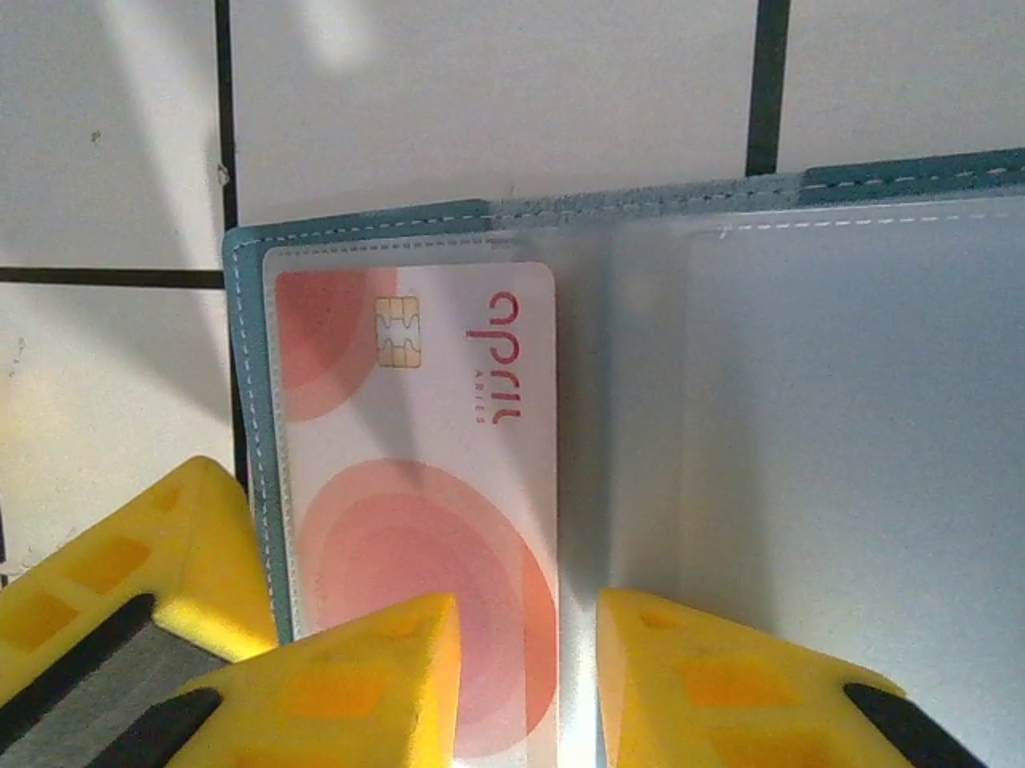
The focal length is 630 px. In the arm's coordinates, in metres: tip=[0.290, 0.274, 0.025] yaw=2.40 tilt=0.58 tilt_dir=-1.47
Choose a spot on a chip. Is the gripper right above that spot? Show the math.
Chip: pixel (399, 333)
Spot straight below the gripper: (542, 607)
Gap right in the image ≈ -0.023 m
Gap up in the image ≈ 0.043 m
Image right, in the arm's axes = (cos(yaw), sin(yaw)) = (cos(2.40), sin(2.40)) = (-0.737, 0.675)
Image up, in the arm's axes = (-sin(yaw), cos(yaw)) = (-0.675, -0.737)
Move = gap right × image right + gap up × image up = -0.023 × (-0.737, 0.675) + 0.043 × (-0.675, -0.737) = (-0.012, -0.047) m
New position = tip + move = (0.290, 0.274) + (-0.012, -0.047) = (0.278, 0.227) m
Length of the move = √((-0.012)² + (-0.047)²) = 0.049 m
Lined up (within 0.02 m)? 0.049 ≥ 0.02, so no
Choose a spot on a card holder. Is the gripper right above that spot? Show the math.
Card holder: pixel (801, 416)
Spot straight below the gripper: (542, 607)
Gap right in the image ≈ 0.036 m
Gap up in the image ≈ 0.030 m
Image right, in the arm's axes = (cos(yaw), sin(yaw)) = (cos(2.40), sin(2.40)) = (-0.737, 0.675)
Image up, in the arm's axes = (-sin(yaw), cos(yaw)) = (-0.675, -0.737)
Move = gap right × image right + gap up × image up = 0.036 × (-0.737, 0.675) + 0.030 × (-0.675, -0.737) = (-0.047, 0.002) m
New position = tip + move = (0.290, 0.274) + (-0.047, 0.002) = (0.243, 0.276) m
Length of the move = √((-0.047)² + 0.002²) = 0.047 m
Lined up (within 0.02 m)? 0.047 ≥ 0.02, so no
